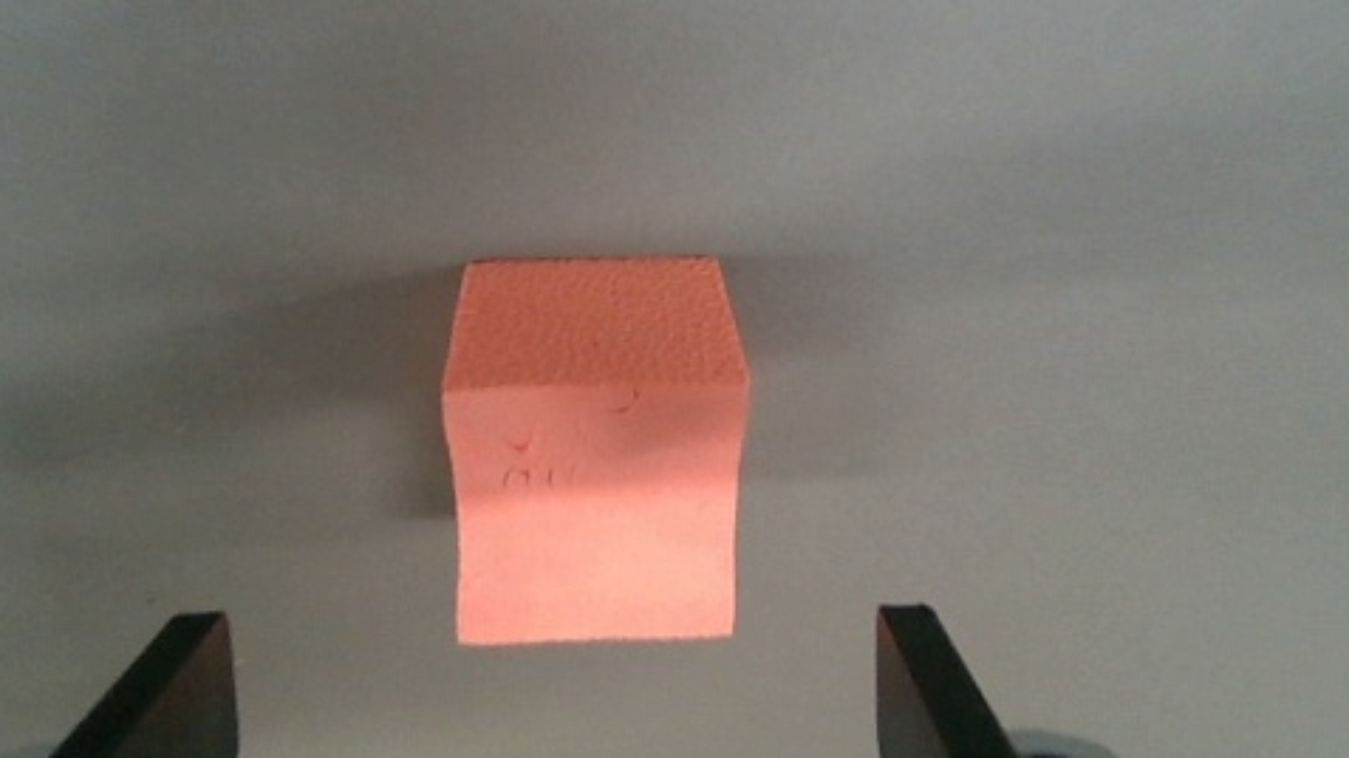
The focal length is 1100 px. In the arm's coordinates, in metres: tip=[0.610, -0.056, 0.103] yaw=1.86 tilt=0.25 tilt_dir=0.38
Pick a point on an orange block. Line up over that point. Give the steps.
Orange block: at (595, 394)
Going straight down, the gripper lands at: (563, 457)
Error right in the picture ~ 0.006 m
Error up in the picture ~ 0.014 m
Picture right, in the arm's axes = (cos(yaw), sin(yaw)) = (cos(1.86), sin(1.86)) = (-0.285, 0.958)
Picture up, in the arm's axes = (-sin(yaw), cos(yaw)) = (-0.958, -0.285)
Move = error right * picture right + error up * picture up = 0.006 * (-0.285, 0.958) + 0.014 * (-0.958, -0.285) = (-0.015, 0.002) m
New position = tip + move = (0.610, -0.056) + (-0.015, 0.002) = (0.595, -0.054) m
Distance to move = sqrt((-0.015)**2 + 0.002**2) = 0.015 m
Lined up to begin with (within 0.02 m)? 0.015 < 0.02, so yes
